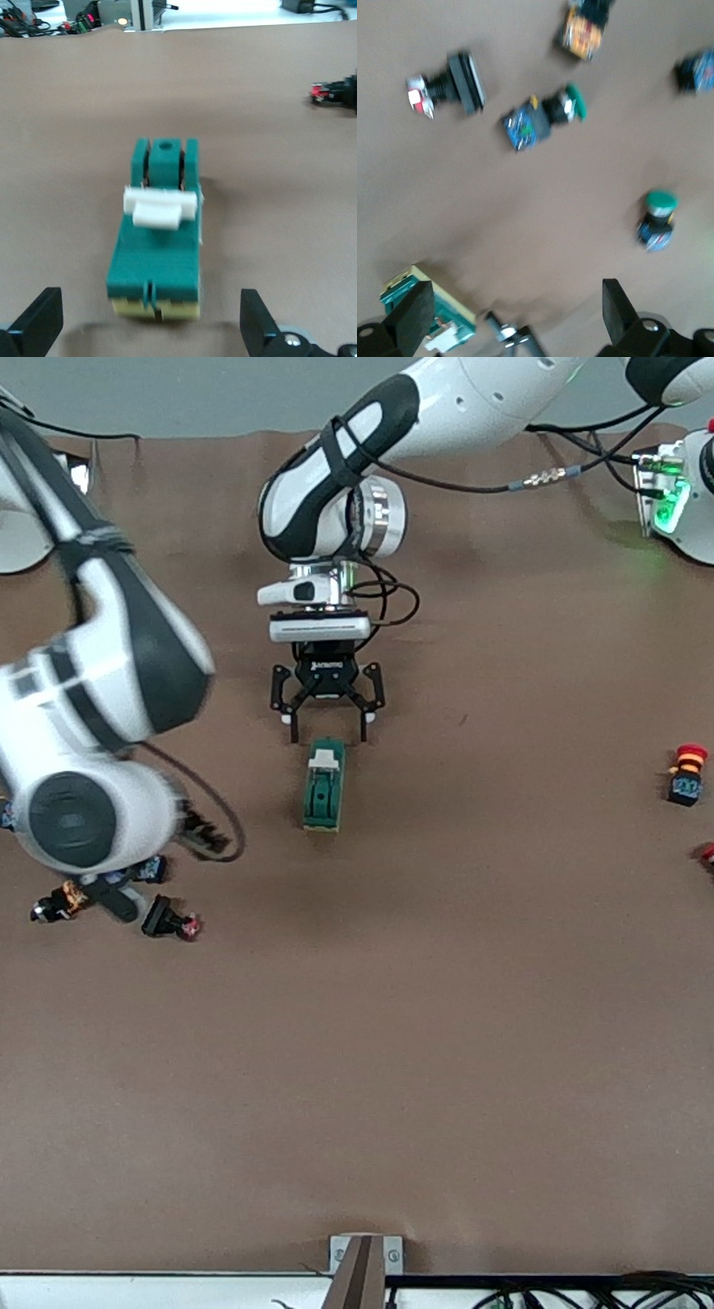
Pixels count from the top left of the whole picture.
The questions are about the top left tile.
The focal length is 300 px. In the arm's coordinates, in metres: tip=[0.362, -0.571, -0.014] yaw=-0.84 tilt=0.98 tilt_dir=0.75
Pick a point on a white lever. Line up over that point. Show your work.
White lever: pixel (159, 208)
Going straight down, the gripper lands at: (150, 305)
Error right in the picture ≈ 0.008 m
Error up in the picture ≈ 0.028 m
Picture right, in the arm's axes = (cos(yaw), sin(yaw)) = (cos(-0.84), sin(-0.84)) = (0.667, -0.745)
Picture up, in the arm's axes = (-sin(yaw), cos(yaw)) = (0.745, 0.667)
Move = error right × picture right + error up × picture up = 0.008 × (0.667, -0.745) + 0.028 × (0.745, 0.667) = (0.026, 0.013) m
New position = tip + move = (0.362, -0.571) + (0.026, 0.013) = (0.388, -0.558) m
Length of the move = √(0.026² + 0.013²) = 0.029 m
Lined up already (within 0.02 m)? 0.029 ≥ 0.02, so no
